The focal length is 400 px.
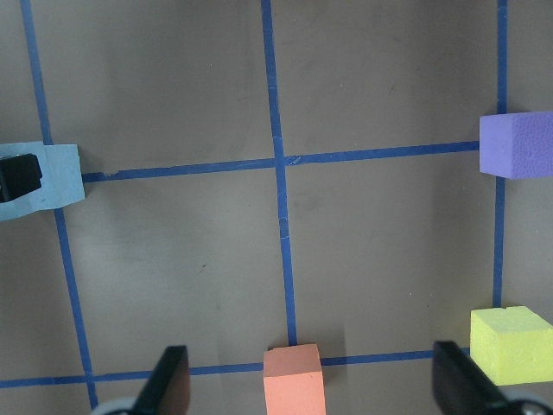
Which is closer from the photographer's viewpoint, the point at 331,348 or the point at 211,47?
the point at 211,47

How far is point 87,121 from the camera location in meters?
0.42

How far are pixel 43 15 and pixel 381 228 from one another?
0.42 m

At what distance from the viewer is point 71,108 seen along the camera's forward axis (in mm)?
423

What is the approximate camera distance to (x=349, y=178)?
436 millimetres

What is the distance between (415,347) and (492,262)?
132mm

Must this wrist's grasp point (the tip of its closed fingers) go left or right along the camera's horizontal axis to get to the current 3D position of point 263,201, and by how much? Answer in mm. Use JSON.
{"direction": "left", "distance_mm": 27}

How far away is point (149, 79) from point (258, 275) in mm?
242

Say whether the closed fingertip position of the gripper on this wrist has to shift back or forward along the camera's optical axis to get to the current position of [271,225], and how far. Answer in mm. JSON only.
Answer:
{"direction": "forward", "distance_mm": 286}

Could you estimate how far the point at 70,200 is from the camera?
1.342ft

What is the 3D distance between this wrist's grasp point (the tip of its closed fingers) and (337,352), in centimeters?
34.0

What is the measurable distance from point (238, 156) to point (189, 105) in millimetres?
73

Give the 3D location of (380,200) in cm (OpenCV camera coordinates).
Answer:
(11.2, -0.8, 44.0)

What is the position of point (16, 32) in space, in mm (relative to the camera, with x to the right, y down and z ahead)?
(-268, -179, 408)

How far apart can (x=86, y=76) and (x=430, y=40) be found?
356 millimetres

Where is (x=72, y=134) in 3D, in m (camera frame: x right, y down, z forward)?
(-0.220, -0.078, 0.428)

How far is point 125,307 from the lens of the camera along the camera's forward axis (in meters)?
0.47

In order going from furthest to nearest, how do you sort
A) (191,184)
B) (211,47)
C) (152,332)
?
(152,332), (191,184), (211,47)

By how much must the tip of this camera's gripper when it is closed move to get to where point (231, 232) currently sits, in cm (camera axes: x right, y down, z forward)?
(-6.4, -3.0, 28.7)

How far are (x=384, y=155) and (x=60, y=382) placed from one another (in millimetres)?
465

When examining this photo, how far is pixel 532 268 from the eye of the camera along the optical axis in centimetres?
45.5

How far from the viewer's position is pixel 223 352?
47.6 centimetres

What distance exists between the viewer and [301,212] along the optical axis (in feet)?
1.45

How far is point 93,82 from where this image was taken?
41.8cm

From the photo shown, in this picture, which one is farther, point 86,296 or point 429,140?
point 86,296

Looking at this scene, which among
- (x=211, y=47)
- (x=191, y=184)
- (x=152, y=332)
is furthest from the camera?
(x=152, y=332)

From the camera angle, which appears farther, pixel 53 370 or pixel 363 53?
pixel 53 370
